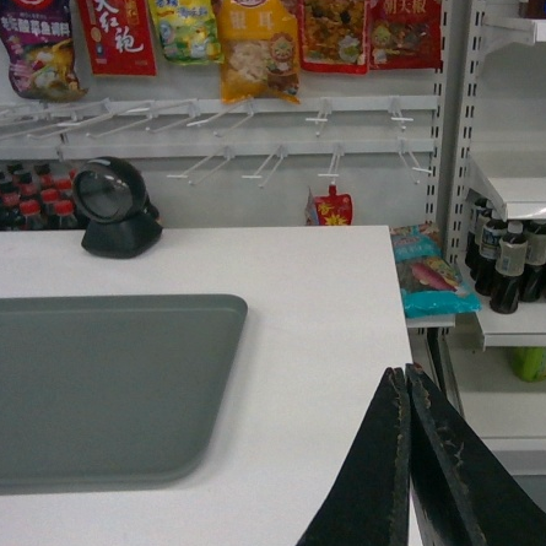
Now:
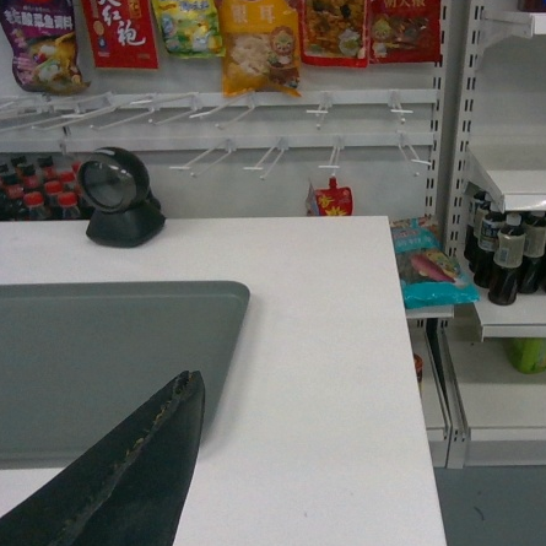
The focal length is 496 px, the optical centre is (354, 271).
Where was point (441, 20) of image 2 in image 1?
[441, 26]
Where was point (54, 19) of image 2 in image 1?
[51, 25]
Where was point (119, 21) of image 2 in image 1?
[117, 28]
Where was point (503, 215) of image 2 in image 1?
[505, 223]
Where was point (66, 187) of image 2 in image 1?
[63, 195]
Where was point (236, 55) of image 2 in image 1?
[234, 62]
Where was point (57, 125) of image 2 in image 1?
[53, 133]
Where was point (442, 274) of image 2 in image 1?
[443, 282]
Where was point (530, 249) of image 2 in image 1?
[532, 257]
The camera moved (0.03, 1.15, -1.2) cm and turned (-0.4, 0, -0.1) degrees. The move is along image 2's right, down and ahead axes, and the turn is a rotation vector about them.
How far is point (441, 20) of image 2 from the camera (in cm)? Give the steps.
Same point in image 1: (441, 26)
Lens distortion: small
Corrected for the turn = (441, 26) rotated by (0.4, 0, 0.1) degrees = (442, 22)
Parallax in y = 22 - 20 = 2 px, too small to triangulate
Depth by eye: about 100.0 cm
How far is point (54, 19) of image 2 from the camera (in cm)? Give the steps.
Same point in image 1: (51, 25)
Lens distortion: small
Corrected for the turn = (51, 25) rotated by (0.4, 0, 0.1) degrees = (50, 20)
Parallax in x = 50 - 54 = -4 px, too small to triangulate
Depth by eye: about 97.4 cm
